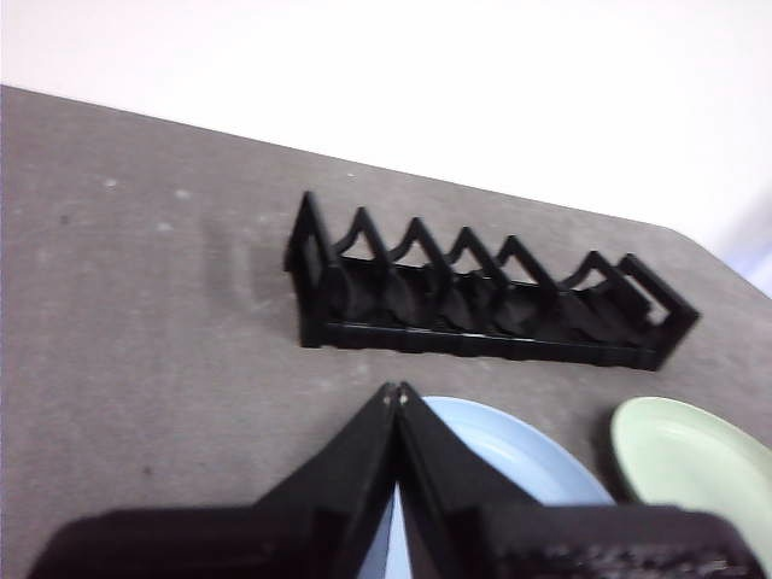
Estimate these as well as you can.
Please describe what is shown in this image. A black slotted rack stands on a speckled grey-brown surface, with a light blue plate and a pale green plate in front of it and a dark gripper at the lower edge.
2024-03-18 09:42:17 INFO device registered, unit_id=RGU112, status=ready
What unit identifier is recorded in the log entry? The recorded unit identifier is RGU112.
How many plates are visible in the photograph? Two plates
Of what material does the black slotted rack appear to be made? Apparently plastic
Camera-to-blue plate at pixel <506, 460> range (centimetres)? 38.8 cm.
